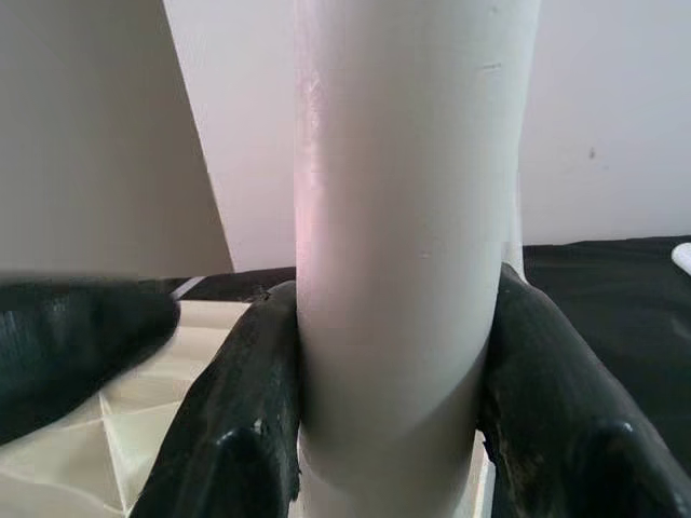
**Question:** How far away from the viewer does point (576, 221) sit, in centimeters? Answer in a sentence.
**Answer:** The distance between the lens and point (576, 221) is 52.2 cm.

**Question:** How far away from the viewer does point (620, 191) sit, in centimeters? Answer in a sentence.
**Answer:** The distance between the lens and point (620, 191) is 50.1 cm.

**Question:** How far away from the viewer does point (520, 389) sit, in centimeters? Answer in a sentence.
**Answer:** The distance between the lens and point (520, 389) is 6.1 cm.

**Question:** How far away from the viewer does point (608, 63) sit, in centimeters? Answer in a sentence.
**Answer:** The distance between the lens and point (608, 63) is 46.8 cm.

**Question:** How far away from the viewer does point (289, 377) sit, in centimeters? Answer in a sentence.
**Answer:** The distance between the lens and point (289, 377) is 6.9 cm.

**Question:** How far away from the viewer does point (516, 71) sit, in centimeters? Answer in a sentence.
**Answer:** The distance between the lens and point (516, 71) is 6.0 cm.

